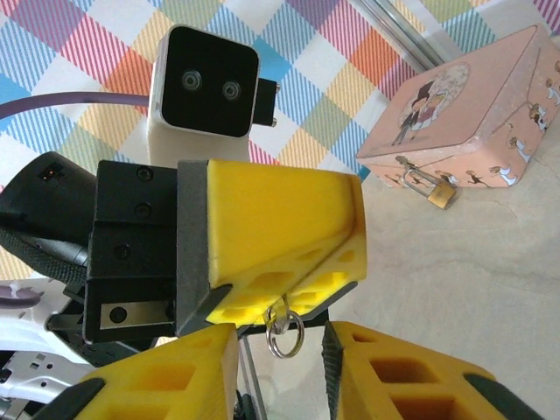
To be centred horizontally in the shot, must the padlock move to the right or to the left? left
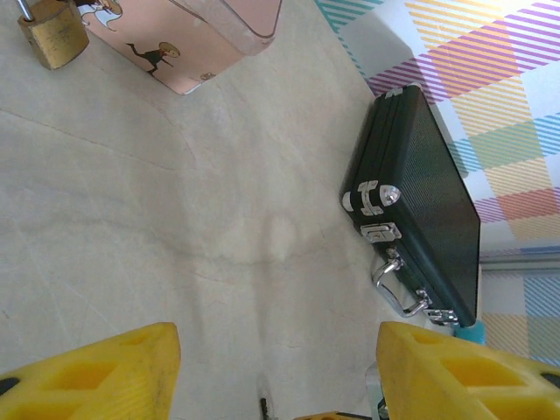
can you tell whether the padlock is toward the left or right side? left
